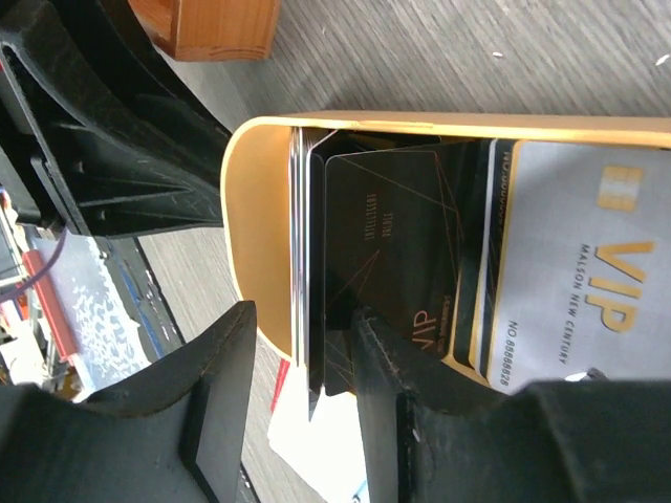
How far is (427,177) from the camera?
5.70 inches

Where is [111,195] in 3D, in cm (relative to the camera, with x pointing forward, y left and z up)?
(19.0, 9.7, 2.4)

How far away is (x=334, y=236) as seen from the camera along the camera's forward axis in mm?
135

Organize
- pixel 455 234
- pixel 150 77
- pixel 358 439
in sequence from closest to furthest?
pixel 455 234 < pixel 150 77 < pixel 358 439

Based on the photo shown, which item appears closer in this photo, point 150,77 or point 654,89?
point 654,89

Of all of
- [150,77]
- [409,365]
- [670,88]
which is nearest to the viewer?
[409,365]

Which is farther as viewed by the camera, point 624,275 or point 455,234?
point 455,234

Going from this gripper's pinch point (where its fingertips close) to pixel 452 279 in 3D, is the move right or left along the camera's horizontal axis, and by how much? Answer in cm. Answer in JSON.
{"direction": "right", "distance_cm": 5.3}

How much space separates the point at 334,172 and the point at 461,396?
74 millimetres

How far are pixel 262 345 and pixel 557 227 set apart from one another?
0.205 m

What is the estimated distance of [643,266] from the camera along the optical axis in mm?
129

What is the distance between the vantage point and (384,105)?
176 millimetres

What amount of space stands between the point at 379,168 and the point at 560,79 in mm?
56

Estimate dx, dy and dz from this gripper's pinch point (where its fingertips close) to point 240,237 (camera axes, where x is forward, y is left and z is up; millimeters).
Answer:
(52, 31, 26)

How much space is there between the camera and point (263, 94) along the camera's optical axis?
0.735ft

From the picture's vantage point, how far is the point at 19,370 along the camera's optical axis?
0.959m

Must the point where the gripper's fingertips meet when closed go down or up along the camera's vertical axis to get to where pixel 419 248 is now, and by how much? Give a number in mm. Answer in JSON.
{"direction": "up", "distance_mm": 21}

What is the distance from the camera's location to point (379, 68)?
0.173m

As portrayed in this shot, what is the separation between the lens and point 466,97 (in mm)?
152

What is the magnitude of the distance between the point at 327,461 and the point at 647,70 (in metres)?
0.222

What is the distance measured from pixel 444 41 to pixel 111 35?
0.126m

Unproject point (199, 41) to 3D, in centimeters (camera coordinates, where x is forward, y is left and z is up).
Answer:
(18.6, 5.7, 8.7)

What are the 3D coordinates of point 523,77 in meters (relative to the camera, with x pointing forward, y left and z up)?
(0.138, -0.056, 0.052)

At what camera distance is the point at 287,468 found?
0.320 m

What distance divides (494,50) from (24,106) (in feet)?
0.503

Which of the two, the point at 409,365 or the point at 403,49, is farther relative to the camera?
the point at 403,49

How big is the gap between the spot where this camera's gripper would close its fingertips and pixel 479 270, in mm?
66
